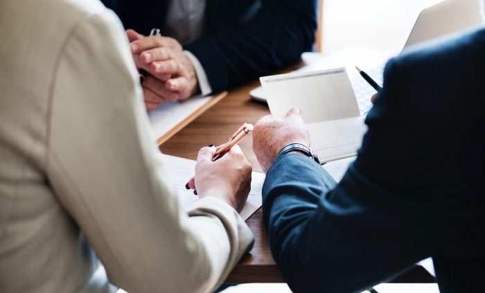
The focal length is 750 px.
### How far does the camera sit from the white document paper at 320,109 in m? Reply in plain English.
Somewhere near 1.171 m.

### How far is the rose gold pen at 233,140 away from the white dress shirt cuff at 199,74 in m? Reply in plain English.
They're about 0.295 m apart.

